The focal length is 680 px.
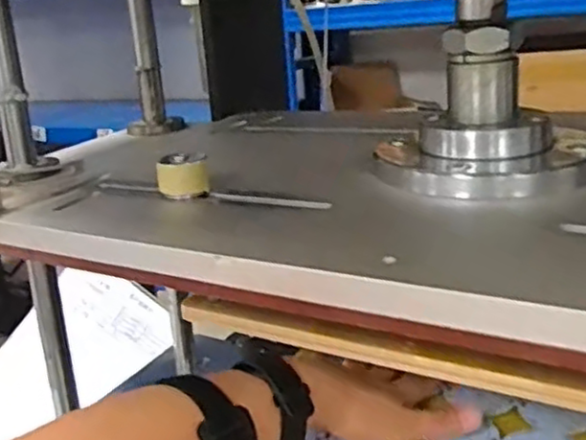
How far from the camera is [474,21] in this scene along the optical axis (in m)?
0.430

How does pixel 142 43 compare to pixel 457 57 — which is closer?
pixel 457 57

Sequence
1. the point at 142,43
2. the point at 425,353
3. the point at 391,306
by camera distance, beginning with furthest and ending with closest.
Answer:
the point at 142,43 > the point at 425,353 > the point at 391,306

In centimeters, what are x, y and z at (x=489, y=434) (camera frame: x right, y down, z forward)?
(12.5, 13.8, 48.3)

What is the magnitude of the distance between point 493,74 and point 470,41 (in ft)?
0.082

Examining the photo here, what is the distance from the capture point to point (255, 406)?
0.397 metres

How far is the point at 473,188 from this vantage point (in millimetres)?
434

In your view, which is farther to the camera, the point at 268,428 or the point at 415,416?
the point at 415,416

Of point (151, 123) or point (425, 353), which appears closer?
point (425, 353)

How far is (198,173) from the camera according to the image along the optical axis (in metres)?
0.460

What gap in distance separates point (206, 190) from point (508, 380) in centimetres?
21.3

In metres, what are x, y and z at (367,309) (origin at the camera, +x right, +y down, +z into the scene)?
(0.032, 0.040, 0.322)

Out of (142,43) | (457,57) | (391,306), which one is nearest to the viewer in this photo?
(391,306)

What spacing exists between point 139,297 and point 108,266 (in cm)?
53.4

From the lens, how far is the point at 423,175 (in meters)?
0.445

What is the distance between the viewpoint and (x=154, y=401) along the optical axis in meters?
0.368

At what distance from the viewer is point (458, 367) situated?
0.365 meters

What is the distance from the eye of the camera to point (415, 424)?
464 mm

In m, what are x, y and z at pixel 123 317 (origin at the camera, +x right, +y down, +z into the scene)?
(-0.223, 0.129, 0.890)

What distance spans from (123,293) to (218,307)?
0.478 metres

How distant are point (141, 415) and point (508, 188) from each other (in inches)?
9.77

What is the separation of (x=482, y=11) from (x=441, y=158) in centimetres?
9.3

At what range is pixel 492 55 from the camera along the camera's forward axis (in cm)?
42.7
